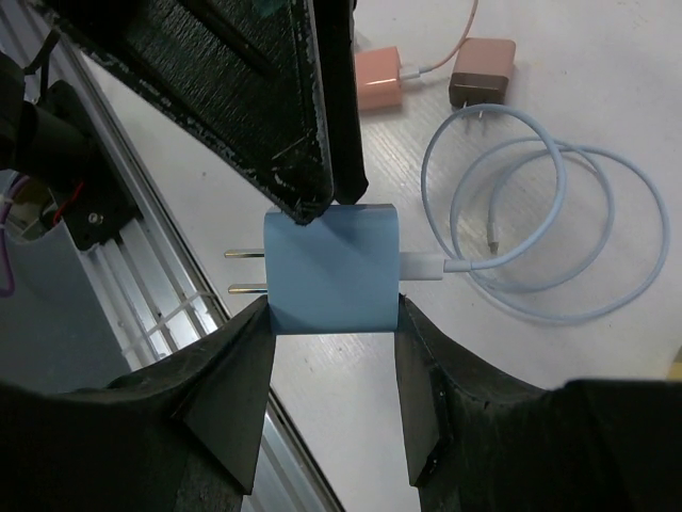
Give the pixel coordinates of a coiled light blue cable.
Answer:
(542, 229)

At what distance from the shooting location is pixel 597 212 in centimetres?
28.3

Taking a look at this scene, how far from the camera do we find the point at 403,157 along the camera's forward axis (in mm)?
332

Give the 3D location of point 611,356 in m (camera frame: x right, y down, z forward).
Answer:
(0.166, 0.065, 0.264)

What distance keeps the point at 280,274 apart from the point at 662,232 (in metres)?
0.27

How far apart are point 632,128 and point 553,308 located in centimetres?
13.8

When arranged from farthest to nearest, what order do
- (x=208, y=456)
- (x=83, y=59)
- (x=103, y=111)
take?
(x=83, y=59), (x=103, y=111), (x=208, y=456)

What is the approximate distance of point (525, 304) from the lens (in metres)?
0.28

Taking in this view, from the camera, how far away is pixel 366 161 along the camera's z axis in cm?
34.0

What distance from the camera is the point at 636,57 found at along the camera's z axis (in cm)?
29.6

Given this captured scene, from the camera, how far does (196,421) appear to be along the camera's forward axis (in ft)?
0.24

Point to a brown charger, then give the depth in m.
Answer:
(482,73), 0.300 m

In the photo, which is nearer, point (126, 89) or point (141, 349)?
point (141, 349)

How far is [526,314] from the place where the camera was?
0.28m

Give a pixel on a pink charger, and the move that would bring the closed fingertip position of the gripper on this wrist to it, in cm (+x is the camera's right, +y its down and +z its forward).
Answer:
(380,81), offset (3.0, -15.0, 17.1)

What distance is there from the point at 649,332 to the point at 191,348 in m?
0.28

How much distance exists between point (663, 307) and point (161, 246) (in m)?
0.39

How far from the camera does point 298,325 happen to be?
0.441 ft

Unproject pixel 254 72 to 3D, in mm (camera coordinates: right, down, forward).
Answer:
(-22, -43, 98)

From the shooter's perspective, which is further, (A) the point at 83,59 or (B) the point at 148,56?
(A) the point at 83,59
